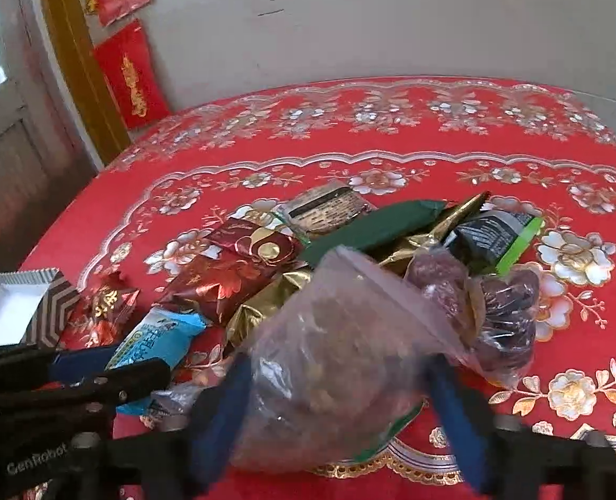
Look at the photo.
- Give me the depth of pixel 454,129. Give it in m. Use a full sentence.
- Along the camera's viewing axis, pixel 454,129 is 0.32m out.
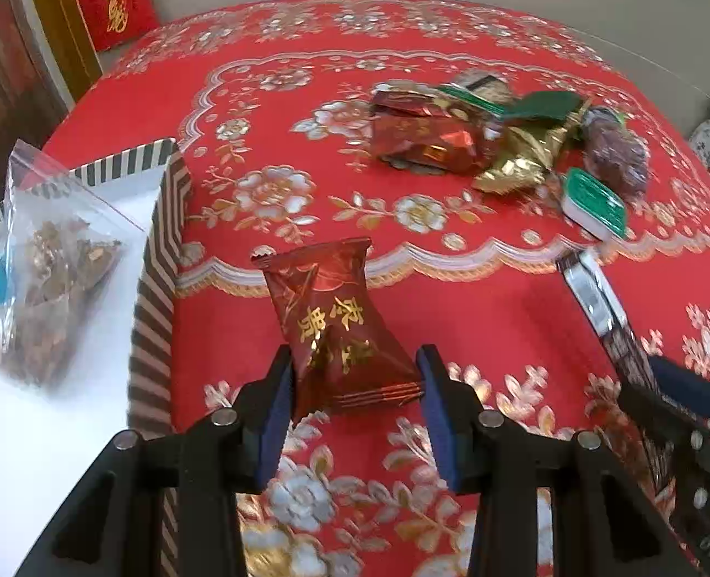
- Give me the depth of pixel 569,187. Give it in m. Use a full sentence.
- Along the camera's viewing axis, pixel 569,187 is 0.18m out.
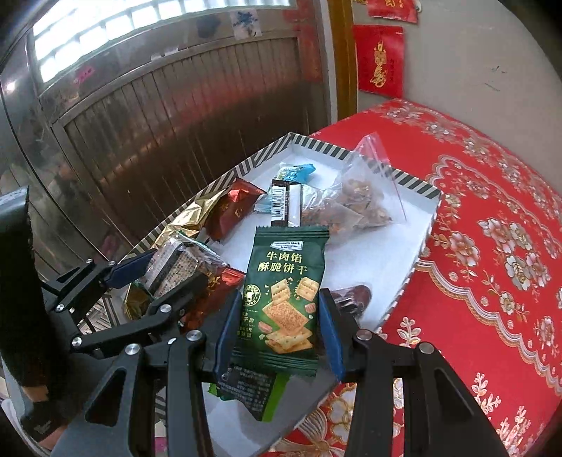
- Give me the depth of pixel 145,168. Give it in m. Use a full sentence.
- Along the camera's viewing axis, pixel 145,168 is 0.38m out.
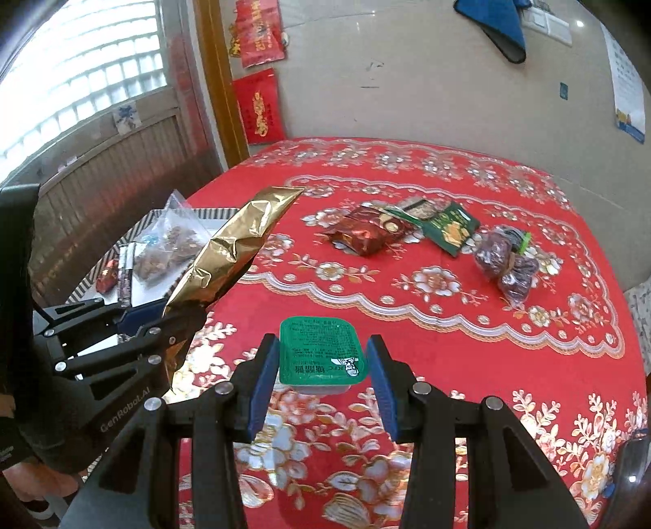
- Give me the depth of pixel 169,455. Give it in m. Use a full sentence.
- Along the camera's viewing axis, pixel 169,455 is 0.05m out.
